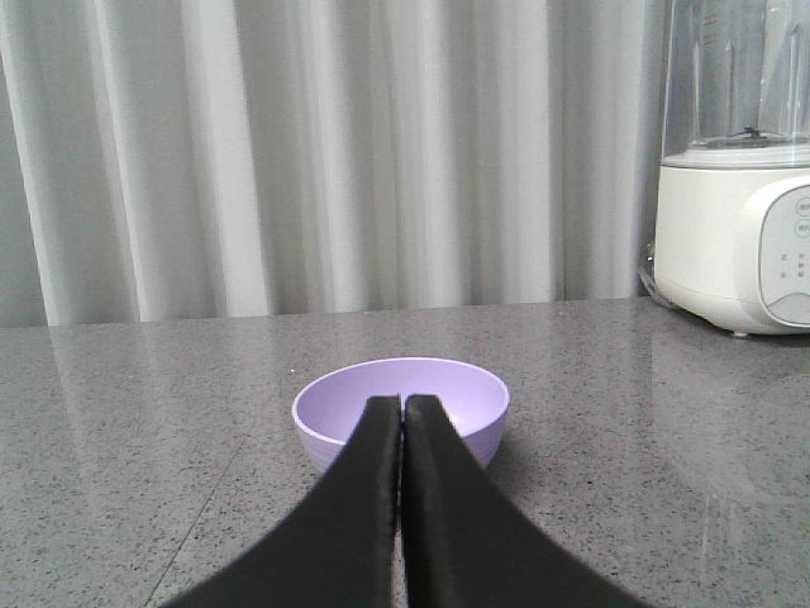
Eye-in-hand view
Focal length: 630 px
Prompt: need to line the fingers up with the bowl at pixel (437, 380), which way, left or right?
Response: Easy: right.

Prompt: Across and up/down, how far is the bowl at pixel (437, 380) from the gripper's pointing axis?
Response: Move 2.4 centimeters right and 15.3 centimeters down.

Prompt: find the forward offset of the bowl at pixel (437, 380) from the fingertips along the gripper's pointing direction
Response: It's 28.9 centimeters.

